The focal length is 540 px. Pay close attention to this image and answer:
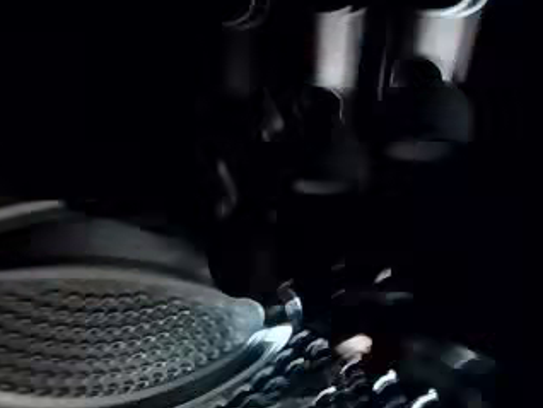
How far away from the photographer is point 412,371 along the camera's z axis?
9.5 centimetres

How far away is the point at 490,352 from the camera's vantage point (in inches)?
3.22

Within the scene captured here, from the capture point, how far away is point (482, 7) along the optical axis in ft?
0.21

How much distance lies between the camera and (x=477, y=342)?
8.3cm

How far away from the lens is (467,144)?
7.4 cm
